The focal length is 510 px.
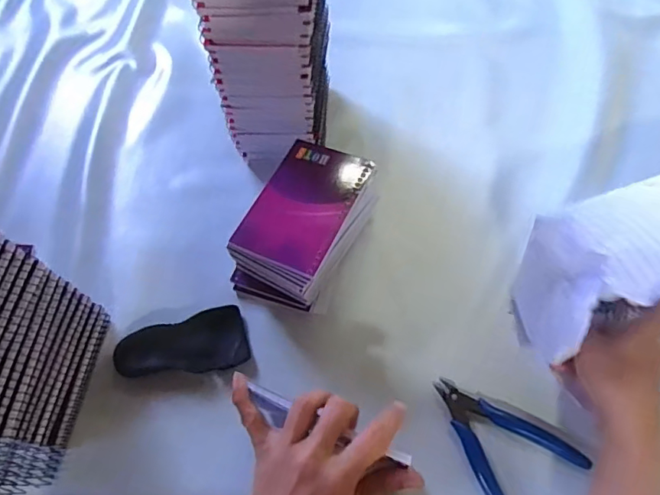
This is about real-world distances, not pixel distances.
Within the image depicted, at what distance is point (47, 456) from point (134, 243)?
21.7 centimetres

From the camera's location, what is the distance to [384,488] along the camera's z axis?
34.6 centimetres

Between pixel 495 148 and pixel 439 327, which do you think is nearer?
pixel 439 327

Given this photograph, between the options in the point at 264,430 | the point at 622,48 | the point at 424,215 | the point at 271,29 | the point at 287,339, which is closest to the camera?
the point at 264,430

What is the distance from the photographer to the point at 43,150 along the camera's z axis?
569mm

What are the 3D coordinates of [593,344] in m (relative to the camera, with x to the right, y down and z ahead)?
(0.197, 0.075, 0.401)

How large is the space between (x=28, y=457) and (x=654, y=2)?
826mm

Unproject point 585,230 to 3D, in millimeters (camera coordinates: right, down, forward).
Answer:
(185, -11, 393)

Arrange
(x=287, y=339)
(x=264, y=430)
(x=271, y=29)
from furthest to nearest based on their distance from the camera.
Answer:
(x=287, y=339) → (x=271, y=29) → (x=264, y=430)

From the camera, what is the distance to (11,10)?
2.348ft

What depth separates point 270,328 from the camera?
1.524 feet

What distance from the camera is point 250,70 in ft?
1.51

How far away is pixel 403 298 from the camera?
1.587 ft

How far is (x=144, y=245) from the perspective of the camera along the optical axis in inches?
20.15

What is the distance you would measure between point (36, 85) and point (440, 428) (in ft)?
2.01

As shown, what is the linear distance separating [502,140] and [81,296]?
454 millimetres

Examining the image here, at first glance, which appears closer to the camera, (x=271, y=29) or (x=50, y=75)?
(x=271, y=29)

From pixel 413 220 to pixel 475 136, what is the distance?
13.2cm

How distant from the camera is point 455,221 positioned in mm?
526

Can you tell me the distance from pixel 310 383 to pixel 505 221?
247 millimetres

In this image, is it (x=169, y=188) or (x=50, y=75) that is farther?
(x=50, y=75)

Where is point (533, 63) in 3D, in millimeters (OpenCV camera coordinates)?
(234, -211, 638)

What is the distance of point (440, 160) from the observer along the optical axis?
573 mm
